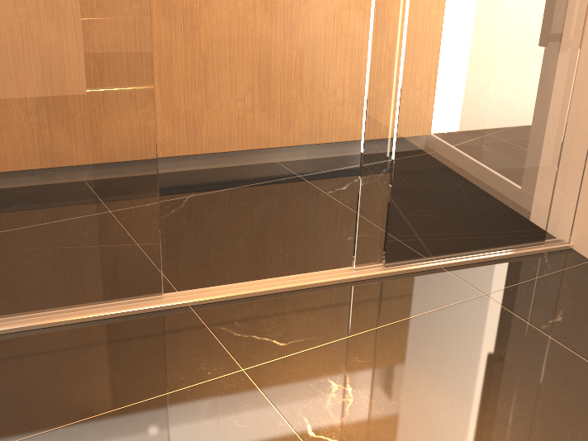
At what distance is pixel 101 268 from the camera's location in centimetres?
246

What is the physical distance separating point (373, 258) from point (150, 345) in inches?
37.0

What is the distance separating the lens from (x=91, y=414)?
6.74 ft

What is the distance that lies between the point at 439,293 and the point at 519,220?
1.68 ft

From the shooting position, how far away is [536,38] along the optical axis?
2.64 meters

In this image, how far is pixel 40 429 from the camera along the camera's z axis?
1.99 m

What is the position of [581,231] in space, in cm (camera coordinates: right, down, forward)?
(119, 5, 305)

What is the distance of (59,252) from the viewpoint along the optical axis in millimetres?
2389

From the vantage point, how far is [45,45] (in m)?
2.11

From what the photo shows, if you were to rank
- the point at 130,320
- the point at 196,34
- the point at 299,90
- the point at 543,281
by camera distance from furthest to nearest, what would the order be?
the point at 299,90 → the point at 196,34 → the point at 543,281 → the point at 130,320

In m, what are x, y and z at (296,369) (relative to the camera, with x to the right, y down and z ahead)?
(0.01, 0.46, 2.28)

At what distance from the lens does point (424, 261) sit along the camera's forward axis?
289 cm

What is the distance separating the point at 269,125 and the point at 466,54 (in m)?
1.42

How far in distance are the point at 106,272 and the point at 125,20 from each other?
85 centimetres

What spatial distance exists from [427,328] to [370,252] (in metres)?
0.42

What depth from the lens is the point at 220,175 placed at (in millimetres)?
3745

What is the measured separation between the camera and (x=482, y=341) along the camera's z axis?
246 centimetres

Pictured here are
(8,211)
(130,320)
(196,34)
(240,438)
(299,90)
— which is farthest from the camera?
(299,90)

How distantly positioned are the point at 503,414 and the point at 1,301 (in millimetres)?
1608

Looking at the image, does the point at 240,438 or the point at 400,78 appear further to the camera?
the point at 400,78

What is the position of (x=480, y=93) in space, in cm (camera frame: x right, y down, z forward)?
(67, -46, 266)

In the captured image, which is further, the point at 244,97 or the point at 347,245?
the point at 244,97

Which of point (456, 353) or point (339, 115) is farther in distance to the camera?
point (339, 115)
